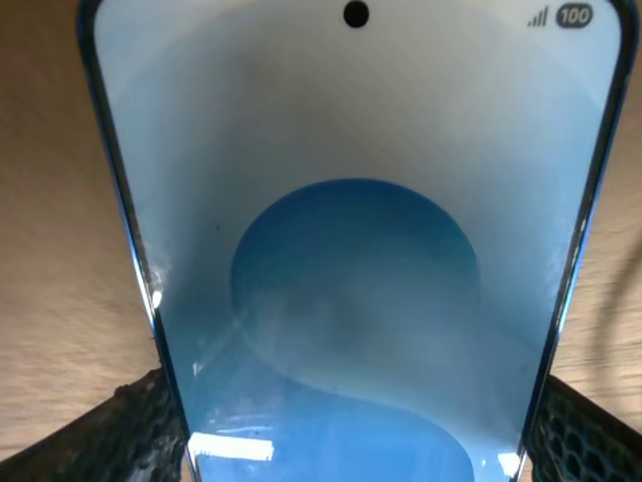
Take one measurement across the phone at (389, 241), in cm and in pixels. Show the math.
True size ≈ 7.9 cm
Edge pixels: (130, 241), (582, 241)
Apparent size = 582 − 130 = 452 px
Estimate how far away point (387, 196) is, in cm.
7.3
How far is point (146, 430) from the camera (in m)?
0.084
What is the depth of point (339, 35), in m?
0.062
